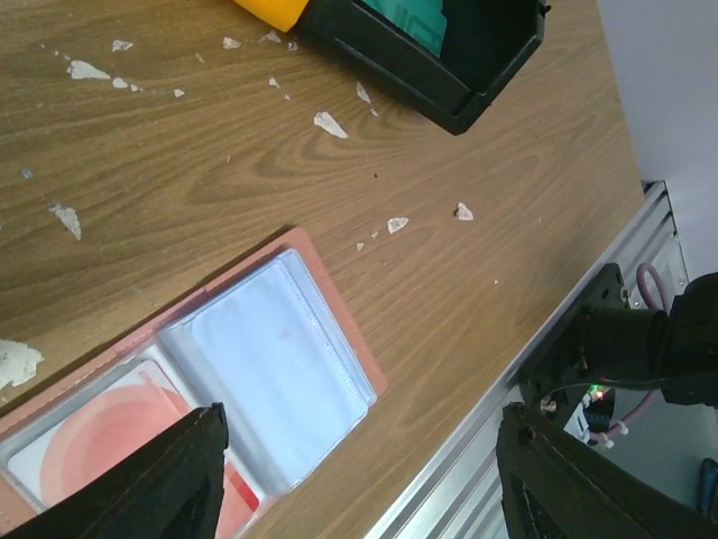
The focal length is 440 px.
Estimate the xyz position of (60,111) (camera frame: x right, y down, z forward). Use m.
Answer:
(-0.112, -0.061, 0.164)

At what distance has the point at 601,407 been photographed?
42.5 cm

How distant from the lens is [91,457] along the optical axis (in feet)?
0.52

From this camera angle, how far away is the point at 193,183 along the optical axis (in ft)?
0.64

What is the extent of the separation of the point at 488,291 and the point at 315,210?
156mm

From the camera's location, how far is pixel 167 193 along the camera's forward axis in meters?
0.19

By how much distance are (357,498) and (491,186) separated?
0.768ft

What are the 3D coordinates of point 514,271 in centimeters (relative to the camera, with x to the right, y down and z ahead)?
(12.4, -0.2, 34.7)

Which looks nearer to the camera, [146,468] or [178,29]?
[146,468]

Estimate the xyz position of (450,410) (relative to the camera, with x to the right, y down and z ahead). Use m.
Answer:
(0.062, 0.091, 0.293)

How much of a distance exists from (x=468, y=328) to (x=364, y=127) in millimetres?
153

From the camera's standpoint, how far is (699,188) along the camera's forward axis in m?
0.55

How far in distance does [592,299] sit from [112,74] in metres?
0.41

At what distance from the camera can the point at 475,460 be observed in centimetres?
30.6

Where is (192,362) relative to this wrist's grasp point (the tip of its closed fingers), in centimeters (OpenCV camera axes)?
(-6.9, 0.2, 8.7)

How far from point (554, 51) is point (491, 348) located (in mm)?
289

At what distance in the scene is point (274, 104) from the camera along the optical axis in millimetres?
221

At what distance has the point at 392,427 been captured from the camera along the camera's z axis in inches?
10.23

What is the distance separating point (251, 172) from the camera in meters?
0.21

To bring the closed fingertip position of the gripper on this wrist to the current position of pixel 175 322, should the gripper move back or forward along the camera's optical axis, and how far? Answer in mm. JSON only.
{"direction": "forward", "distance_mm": 85}

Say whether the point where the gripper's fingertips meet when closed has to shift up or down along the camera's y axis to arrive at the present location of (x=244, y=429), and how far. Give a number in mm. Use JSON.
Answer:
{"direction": "down", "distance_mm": 34}

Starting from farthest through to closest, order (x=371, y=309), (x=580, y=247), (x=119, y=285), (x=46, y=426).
(x=580, y=247), (x=371, y=309), (x=119, y=285), (x=46, y=426)

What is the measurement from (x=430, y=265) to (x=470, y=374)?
8.5 centimetres

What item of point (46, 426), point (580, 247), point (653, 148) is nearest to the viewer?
point (46, 426)

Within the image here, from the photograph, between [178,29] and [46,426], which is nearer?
[46,426]

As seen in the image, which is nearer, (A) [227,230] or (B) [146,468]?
(B) [146,468]

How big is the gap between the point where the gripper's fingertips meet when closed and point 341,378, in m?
0.13
